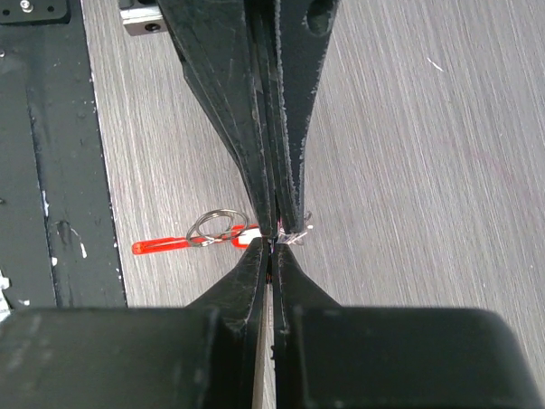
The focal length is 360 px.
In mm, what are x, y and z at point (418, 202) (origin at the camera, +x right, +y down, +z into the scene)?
(160, -2, 383)

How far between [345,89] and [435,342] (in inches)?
15.20

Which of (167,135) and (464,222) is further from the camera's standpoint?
(464,222)

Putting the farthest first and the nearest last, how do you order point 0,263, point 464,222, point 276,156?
1. point 464,222
2. point 0,263
3. point 276,156

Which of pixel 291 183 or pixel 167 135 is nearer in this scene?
pixel 291 183

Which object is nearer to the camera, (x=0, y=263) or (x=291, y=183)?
(x=291, y=183)

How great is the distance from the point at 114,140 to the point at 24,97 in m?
0.093

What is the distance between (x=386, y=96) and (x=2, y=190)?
399 mm

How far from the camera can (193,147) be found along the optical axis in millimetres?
359

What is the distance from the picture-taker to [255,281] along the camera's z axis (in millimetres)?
97

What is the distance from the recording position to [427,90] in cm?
39.9

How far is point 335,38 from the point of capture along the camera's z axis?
391 mm

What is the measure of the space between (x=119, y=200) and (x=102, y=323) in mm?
339

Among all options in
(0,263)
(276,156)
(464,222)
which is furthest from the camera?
(464,222)

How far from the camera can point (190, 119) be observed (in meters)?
0.362

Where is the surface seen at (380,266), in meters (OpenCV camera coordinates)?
(0.113, 0.065, 0.370)

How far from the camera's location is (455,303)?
1.235 ft

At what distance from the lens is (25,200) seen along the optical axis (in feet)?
1.091

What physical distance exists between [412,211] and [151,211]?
0.273 meters

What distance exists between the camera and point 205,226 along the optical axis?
353mm

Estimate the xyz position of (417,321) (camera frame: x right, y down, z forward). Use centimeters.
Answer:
(1.4, 1.1, 3.3)

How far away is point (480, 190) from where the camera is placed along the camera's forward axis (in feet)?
1.292

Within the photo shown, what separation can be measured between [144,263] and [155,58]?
0.208 m
